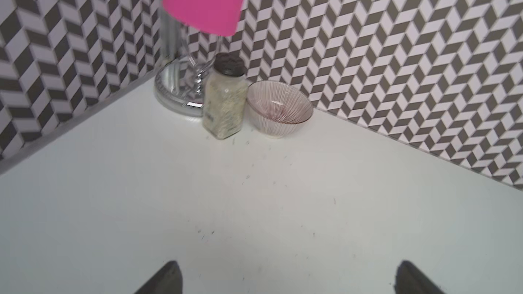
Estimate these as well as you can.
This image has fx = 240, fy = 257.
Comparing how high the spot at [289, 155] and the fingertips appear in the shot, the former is higher.
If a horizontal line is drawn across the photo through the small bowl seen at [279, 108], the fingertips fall below it.
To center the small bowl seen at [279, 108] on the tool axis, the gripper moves 2 millimetres to the left and 78 millimetres down.
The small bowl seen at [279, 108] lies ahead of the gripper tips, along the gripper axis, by 366 millimetres.
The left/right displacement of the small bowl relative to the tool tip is 2 millimetres to the left.
